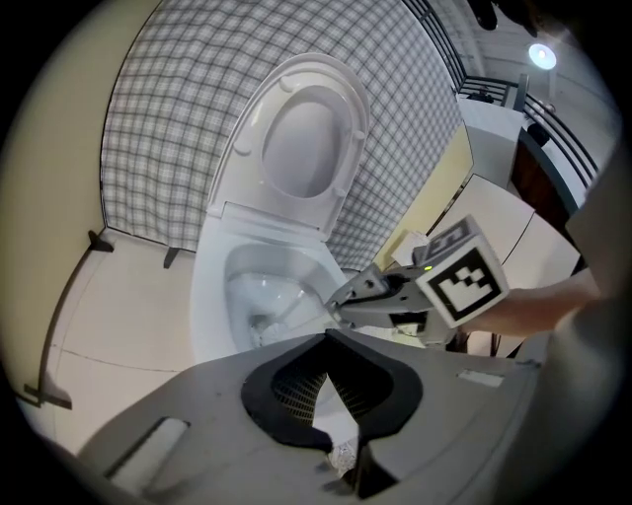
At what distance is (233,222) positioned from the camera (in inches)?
13.04

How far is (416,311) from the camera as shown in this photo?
0.400 feet

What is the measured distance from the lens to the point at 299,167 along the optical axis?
407 mm

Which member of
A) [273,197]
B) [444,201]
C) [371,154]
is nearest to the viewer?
[273,197]

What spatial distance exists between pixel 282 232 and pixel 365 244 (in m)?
0.89

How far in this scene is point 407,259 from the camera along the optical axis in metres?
1.18

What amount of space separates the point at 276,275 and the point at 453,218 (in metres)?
2.04

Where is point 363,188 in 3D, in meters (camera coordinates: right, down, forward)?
(0.263, -0.380, 0.811)

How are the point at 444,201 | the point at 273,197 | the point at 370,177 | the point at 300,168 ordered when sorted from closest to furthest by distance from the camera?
the point at 273,197 → the point at 300,168 → the point at 370,177 → the point at 444,201

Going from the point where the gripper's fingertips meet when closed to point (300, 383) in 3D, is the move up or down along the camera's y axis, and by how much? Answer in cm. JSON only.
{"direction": "down", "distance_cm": 1.9}

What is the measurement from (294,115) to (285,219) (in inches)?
11.78

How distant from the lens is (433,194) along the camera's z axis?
112.8 cm

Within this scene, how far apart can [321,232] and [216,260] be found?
0.34 meters

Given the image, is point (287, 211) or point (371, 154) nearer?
point (287, 211)

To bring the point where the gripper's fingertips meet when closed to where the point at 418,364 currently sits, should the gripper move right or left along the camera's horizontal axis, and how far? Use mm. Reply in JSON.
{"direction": "right", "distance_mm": 38}

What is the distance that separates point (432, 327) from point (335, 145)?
51.1 centimetres

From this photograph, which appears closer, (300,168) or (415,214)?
(300,168)

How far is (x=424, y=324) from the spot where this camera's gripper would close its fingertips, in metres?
0.11

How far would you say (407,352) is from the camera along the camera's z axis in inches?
2.46

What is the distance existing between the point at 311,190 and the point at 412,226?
4.130 feet

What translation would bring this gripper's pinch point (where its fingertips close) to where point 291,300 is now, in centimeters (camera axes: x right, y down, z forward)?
(-9.7, 10.2, 36.9)

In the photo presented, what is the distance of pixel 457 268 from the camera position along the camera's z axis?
0.301 ft

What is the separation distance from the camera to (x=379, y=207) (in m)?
0.97

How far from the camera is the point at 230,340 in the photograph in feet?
0.50

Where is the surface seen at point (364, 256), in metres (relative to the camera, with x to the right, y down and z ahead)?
(0.406, 0.028, 1.280)

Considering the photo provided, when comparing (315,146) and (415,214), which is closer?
(315,146)

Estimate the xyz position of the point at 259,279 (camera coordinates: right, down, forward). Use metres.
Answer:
(-0.180, 0.078, 0.430)
